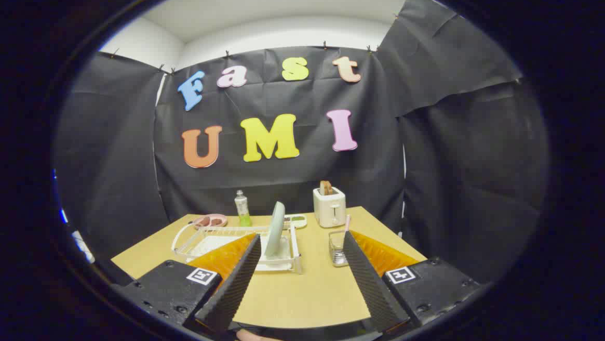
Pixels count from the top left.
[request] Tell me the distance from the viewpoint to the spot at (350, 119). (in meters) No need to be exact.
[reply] The z-distance from the camera to the spot at (350, 119) is 1.02 meters.
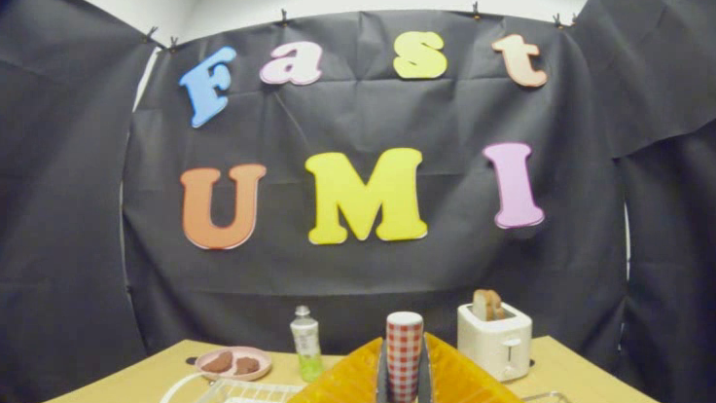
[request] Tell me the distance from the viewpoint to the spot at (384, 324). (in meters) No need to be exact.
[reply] The z-distance from the camera to the spot at (384, 324) is 0.85 meters.
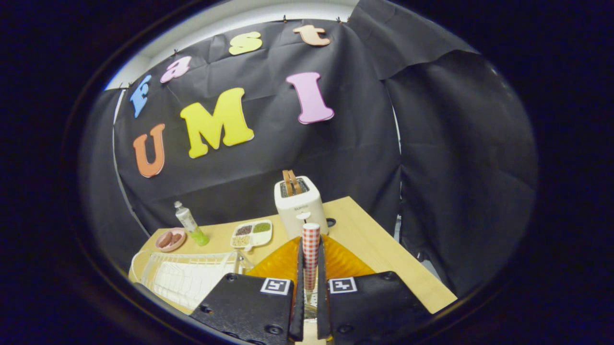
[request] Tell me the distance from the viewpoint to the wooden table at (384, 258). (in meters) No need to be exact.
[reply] The z-distance from the camera to the wooden table at (384, 258) is 0.30 meters.
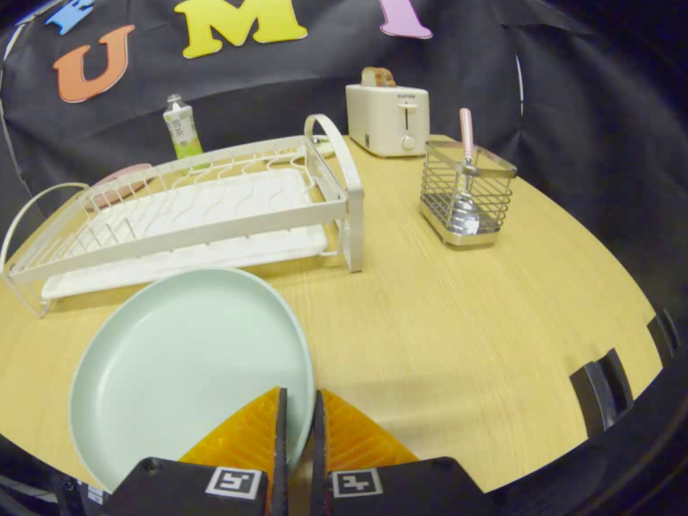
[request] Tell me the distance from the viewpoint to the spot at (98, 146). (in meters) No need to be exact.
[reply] The z-distance from the camera to the spot at (98, 146) is 0.56 meters.
